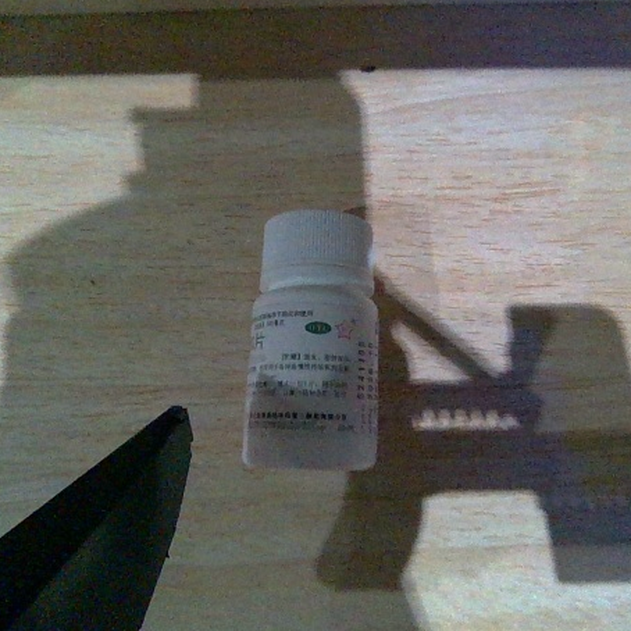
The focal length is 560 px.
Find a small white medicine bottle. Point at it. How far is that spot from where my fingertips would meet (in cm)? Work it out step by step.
Where the fingertips would meet: at (410, 428), depth ≈ 10.0 cm
Small white medicine bottle: at (313, 346), depth ≈ 11.8 cm
Forward = object depth − fingertip depth = 11.8 − 10.0 = 1.8 cm
Right of the fingertips ≈ -1.9 cm
Down from the fingertips ≈ -1.3 cm
Total distance = √(forward² + right² + down²) = √(1.8² + (-1.9)² + (-1.3)²) = 2.9 cm
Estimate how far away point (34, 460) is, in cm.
14.0
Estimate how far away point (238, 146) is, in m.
0.160
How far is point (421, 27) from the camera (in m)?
0.170
